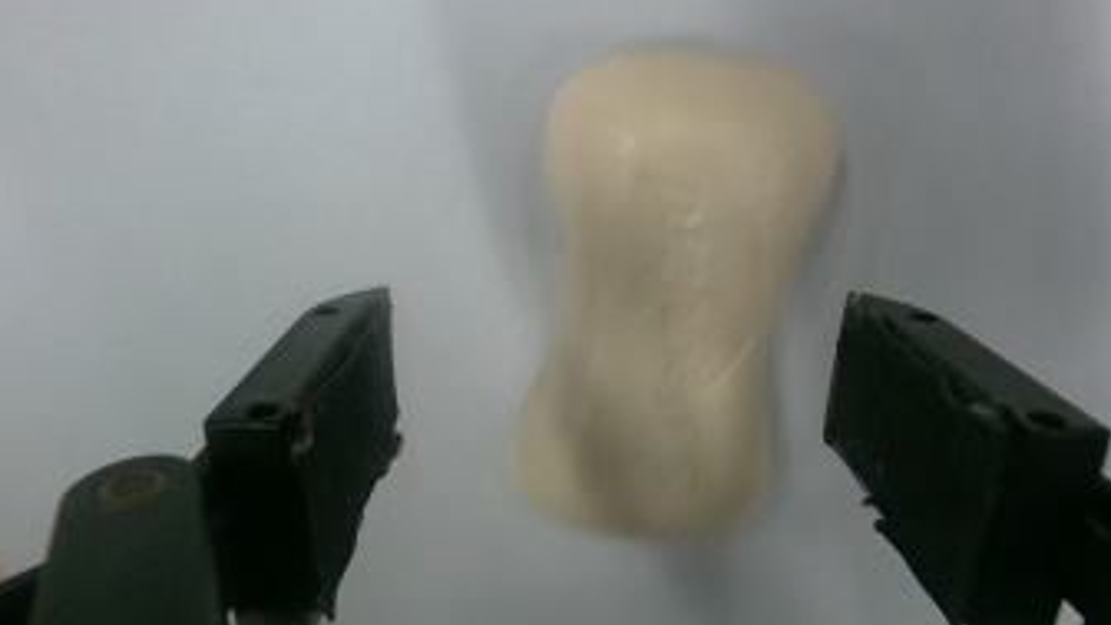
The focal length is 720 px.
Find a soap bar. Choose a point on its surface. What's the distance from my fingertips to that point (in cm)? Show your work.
Where the fingertips would meet: at (597, 362), depth ≈ 11.2 cm
Soap bar: at (689, 130), depth ≈ 11.5 cm
Forward = object depth − fingertip depth = 11.5 − 11.2 = 0.3 cm
Right of the fingertips ≈ 1.5 cm
Down from the fingertips ≈ -3.7 cm
Total distance = √(forward² + right² + down²) = √(0.3² + 1.5² + (-3.7)²) = 4.0 cm
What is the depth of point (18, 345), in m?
0.16
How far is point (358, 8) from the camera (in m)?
0.14
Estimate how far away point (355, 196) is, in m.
0.15
